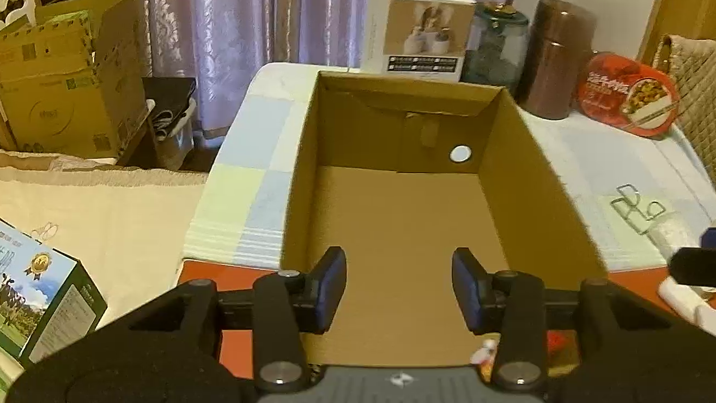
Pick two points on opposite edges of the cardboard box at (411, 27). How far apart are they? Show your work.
Physical size ~ 15.7 cm
Opposite edges: (366, 23), (468, 33)
Apparent size = sqrt((468 - 366)**2 + (33 - 23)**2) = 102 px
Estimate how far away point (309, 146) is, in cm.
39.6
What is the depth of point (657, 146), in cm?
67.1
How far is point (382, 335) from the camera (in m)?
0.335
